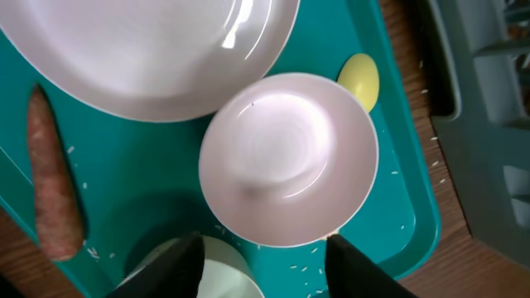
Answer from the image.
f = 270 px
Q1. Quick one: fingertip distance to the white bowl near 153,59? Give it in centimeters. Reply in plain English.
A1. Distance from the claw tips to the white bowl near 153,59 is estimated at 15.1cm.

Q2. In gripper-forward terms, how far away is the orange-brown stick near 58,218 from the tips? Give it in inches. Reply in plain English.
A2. The approach-axis offset between the TCP and the orange-brown stick near 58,218 is 3.0in.

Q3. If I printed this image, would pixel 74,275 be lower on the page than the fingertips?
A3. Yes.

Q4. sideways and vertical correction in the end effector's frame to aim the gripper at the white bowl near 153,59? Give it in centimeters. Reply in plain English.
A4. The alignment correction needed for the white bowl near 153,59 in gripper coordinates is 7.6cm left and 4.7cm up.

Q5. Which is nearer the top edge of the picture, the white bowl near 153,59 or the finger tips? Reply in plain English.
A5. The white bowl near 153,59 is closer to the top edge than the finger tips.

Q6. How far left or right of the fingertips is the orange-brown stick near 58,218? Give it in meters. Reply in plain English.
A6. Lining my fingers up with the orange-brown stick near 58,218 takes a sideways move of 0.146m left.

